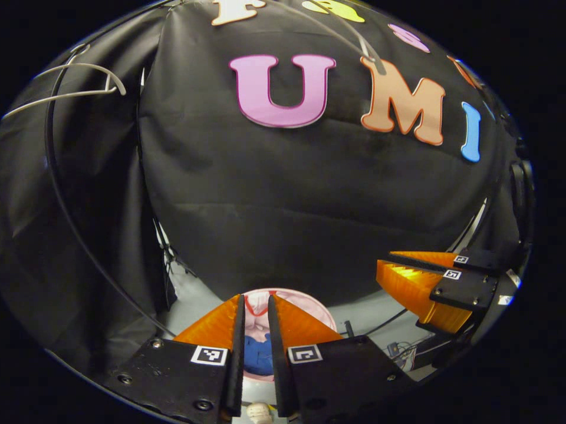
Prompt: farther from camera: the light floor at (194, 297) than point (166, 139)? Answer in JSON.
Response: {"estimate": true}

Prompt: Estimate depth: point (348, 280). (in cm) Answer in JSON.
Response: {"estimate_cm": 72}

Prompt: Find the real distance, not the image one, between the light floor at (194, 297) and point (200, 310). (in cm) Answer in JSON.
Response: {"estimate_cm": 9}

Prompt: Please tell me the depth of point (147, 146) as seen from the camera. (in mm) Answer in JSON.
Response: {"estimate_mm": 483}

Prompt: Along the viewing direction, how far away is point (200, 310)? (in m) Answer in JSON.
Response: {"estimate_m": 0.74}

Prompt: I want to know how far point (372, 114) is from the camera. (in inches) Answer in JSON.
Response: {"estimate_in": 17}

